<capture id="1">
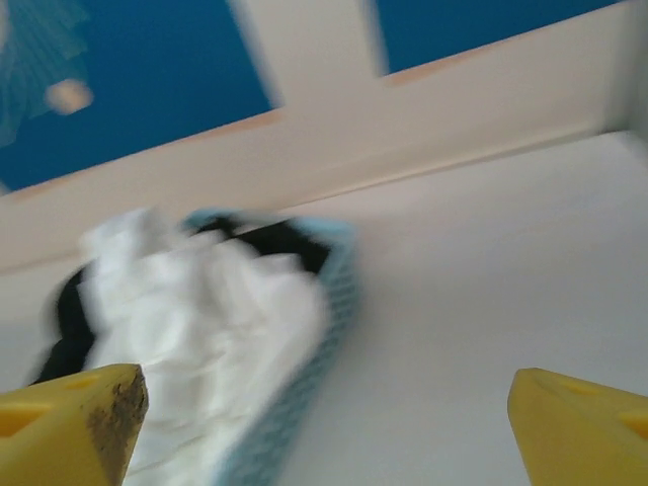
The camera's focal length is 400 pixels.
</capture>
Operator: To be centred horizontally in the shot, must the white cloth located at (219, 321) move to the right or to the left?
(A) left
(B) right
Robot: B
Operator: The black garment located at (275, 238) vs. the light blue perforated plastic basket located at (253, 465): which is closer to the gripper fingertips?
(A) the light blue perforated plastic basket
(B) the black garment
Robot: A
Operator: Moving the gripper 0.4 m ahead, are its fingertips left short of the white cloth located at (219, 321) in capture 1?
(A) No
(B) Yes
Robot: A
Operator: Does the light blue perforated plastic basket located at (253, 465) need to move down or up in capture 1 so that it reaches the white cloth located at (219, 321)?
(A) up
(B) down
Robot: A
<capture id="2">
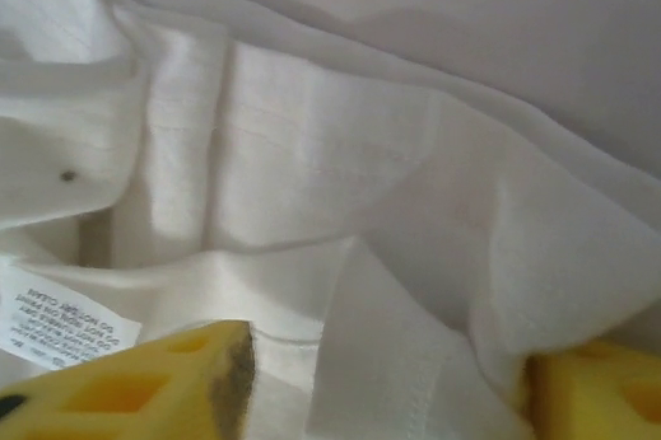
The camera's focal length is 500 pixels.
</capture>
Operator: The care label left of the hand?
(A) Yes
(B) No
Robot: A
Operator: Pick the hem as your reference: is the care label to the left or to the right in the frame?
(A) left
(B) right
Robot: A
